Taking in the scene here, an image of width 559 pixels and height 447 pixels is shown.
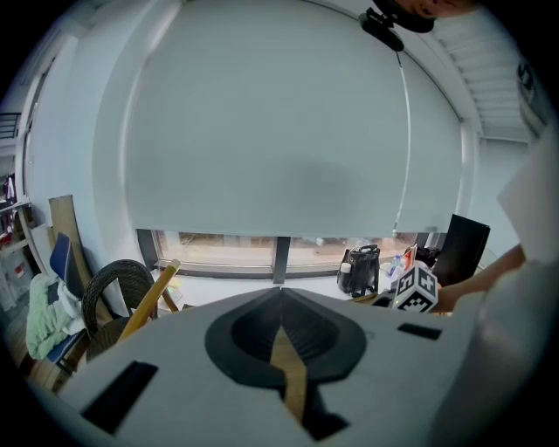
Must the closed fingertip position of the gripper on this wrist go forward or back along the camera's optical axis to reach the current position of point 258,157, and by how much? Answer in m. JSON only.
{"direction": "forward", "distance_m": 0.434}

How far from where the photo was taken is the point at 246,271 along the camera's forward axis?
2.795 feet

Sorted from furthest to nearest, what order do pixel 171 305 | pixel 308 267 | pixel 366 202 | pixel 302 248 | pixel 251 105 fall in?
1. pixel 302 248
2. pixel 308 267
3. pixel 366 202
4. pixel 251 105
5. pixel 171 305

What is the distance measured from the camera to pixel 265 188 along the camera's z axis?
0.591 metres

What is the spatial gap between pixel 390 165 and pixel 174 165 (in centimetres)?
120.9

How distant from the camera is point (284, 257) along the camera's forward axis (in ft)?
2.520

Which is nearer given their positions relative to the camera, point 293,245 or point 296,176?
point 296,176

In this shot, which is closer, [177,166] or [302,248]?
[177,166]

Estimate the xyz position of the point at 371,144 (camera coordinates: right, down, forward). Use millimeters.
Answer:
(524, -449, 592)

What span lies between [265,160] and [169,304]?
61.7 centimetres

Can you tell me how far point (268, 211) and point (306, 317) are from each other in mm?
566

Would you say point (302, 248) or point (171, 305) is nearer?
point (171, 305)

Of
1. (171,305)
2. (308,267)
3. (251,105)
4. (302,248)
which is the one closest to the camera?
(171,305)

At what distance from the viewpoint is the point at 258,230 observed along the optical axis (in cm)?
64.8

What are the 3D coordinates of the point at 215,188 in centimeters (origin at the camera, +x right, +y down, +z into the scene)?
(-29.0, -16.1, 55.6)

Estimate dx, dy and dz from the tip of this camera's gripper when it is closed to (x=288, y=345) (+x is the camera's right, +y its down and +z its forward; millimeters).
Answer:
(16, 251, 150)

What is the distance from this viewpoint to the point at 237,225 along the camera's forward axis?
0.626 metres

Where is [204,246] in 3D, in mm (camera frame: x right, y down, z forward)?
(-553, 173, 901)

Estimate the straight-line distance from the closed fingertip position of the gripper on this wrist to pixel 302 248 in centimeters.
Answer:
96.4

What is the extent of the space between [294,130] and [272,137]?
107 mm

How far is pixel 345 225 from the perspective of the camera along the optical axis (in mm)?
718

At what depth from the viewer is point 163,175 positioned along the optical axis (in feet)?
1.618

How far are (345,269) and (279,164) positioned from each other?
0.737m

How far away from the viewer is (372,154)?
0.612 metres

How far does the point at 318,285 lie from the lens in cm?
84.0

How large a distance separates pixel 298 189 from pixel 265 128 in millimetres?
319

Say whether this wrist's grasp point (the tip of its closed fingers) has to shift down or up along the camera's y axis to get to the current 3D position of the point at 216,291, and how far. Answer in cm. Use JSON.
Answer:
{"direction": "down", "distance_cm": 36.1}
